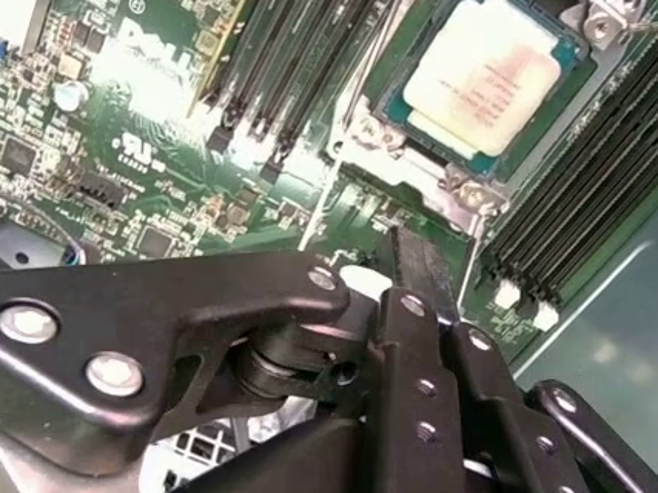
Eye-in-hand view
Question: What would you say the width of the cpu is?
Answer: I'd estimate 4.3 cm.

